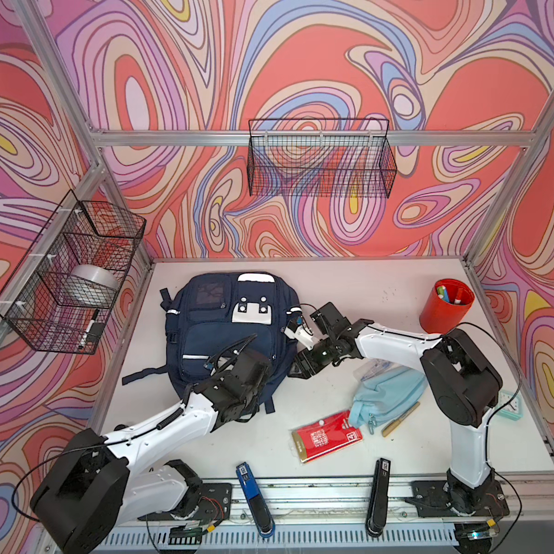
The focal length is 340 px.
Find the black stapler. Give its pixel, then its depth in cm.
(379, 485), 74.4 cm
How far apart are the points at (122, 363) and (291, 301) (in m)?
0.52
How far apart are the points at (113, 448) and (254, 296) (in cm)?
60.8
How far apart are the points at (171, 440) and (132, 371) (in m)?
0.52
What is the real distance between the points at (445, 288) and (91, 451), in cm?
92.8
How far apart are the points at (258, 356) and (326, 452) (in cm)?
32.1
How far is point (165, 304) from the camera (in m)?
1.08
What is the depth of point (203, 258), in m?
1.27
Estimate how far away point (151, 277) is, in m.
1.19
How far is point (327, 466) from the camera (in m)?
0.80
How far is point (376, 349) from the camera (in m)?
0.67
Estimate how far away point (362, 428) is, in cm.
85.0
